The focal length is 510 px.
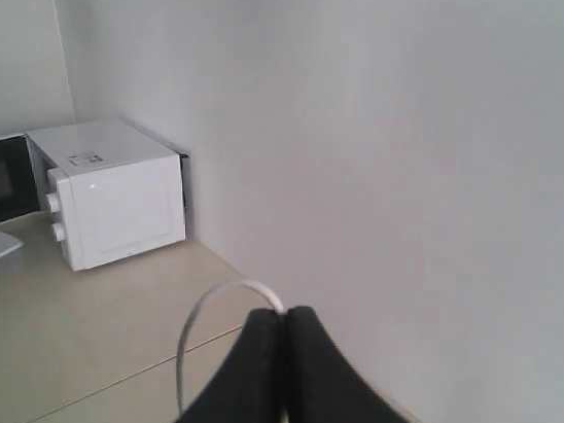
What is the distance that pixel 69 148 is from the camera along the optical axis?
49.33 inches

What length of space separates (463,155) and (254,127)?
442 mm

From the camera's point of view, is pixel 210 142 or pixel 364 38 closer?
pixel 364 38

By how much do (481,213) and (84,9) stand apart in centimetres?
126.8

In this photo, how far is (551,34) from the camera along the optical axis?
0.499m

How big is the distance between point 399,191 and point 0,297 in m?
0.916

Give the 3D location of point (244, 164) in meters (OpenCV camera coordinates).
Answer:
(-0.076, -0.096, 1.025)

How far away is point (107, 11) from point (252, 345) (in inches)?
55.31

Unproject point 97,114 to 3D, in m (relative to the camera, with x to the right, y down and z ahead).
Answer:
(-0.590, -0.309, 1.613)

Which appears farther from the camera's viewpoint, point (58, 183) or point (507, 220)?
point (58, 183)

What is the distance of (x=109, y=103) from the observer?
1505 millimetres

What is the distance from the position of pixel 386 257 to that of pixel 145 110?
0.821 meters

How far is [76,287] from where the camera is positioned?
1162mm

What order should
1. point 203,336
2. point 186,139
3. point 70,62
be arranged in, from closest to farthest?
point 203,336, point 186,139, point 70,62

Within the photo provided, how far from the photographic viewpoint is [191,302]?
111.1 centimetres

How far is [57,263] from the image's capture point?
1249 millimetres

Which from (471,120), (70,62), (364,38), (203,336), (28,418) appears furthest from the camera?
(70,62)

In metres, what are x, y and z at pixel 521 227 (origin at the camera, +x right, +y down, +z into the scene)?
(0.273, 0.019, 0.589)

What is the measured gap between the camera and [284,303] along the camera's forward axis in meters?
1.074

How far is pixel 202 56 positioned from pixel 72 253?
54.8 centimetres

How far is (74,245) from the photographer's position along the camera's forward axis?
1171 mm

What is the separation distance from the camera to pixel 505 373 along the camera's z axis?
67.0 cm

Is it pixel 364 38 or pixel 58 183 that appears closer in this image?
pixel 364 38
